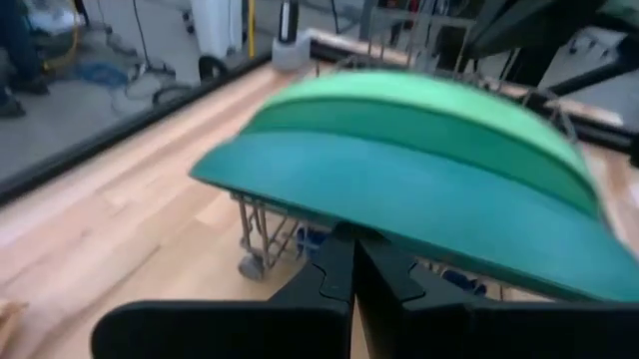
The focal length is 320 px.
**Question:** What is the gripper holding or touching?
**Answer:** The edge of a teal plate

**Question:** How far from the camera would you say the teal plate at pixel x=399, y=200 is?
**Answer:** 9.8 cm

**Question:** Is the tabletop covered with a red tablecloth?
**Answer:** No, it's bare wood

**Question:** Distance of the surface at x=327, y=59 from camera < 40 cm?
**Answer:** no

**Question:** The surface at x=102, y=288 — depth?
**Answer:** 30.8 cm

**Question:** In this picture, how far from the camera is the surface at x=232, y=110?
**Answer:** 56.3 cm

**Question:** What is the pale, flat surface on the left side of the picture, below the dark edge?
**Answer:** A wooden tabletop

